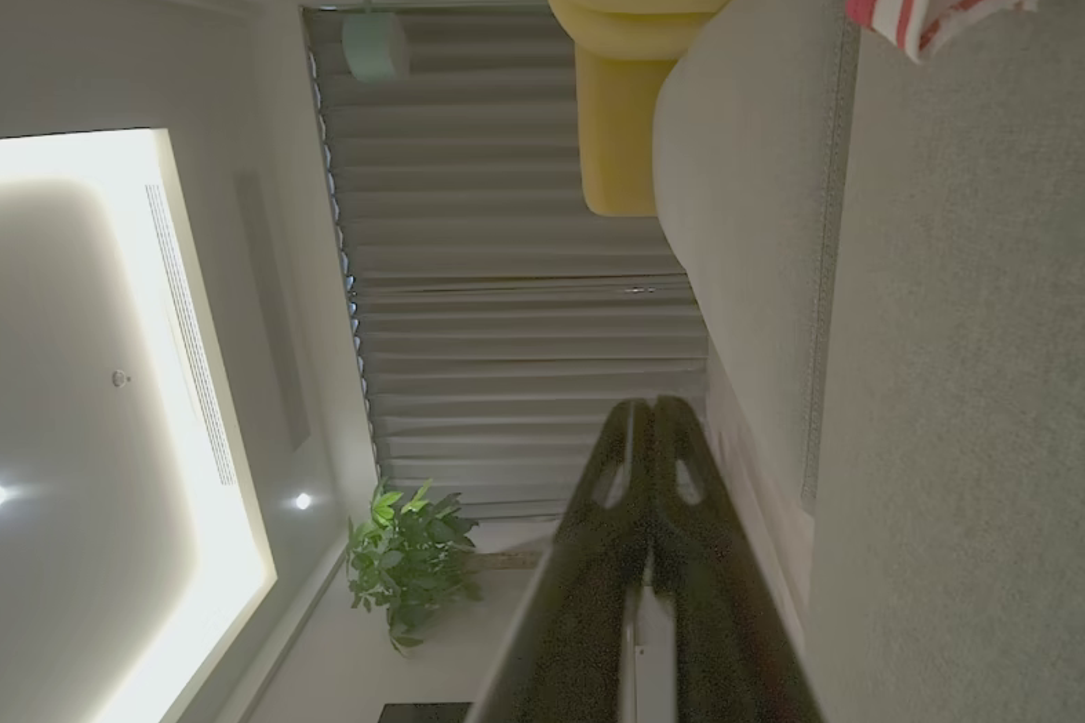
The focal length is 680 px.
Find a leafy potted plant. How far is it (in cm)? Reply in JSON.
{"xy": [407, 570], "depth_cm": 335.9}
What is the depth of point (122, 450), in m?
2.722
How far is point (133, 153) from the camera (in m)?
2.655
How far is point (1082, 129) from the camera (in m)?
0.174
